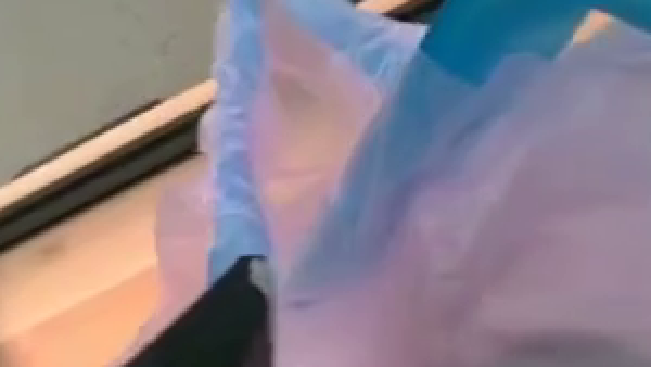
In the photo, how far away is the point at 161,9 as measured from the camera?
4.488ft

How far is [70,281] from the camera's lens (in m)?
0.432

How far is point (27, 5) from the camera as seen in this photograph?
1.438m

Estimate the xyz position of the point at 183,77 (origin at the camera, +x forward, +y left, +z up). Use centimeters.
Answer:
(132.0, 27.0, 20.1)

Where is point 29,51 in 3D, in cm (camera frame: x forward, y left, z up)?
(140.9, 60.6, 27.1)

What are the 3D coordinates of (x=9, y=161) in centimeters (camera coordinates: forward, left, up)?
(135.5, 62.0, 4.2)

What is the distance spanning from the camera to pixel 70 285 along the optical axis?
432 mm

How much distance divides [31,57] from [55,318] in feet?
3.675

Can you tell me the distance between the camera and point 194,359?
0.228 feet

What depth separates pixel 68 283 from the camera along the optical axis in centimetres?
43.2

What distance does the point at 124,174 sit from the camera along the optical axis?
434 mm

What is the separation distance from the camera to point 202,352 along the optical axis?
0.071 meters

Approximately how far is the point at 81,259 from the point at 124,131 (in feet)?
0.277

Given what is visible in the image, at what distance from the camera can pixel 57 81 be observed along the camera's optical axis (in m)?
1.377
